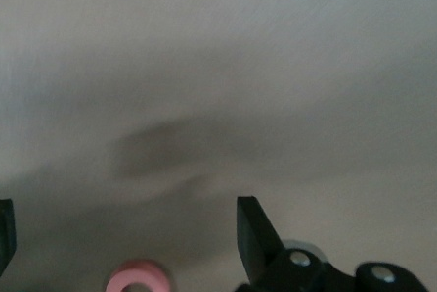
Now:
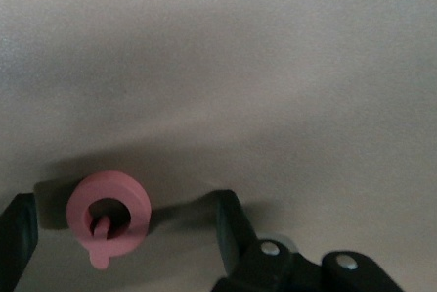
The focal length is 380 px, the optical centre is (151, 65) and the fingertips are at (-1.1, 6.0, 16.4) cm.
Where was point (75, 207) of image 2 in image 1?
[112, 289]
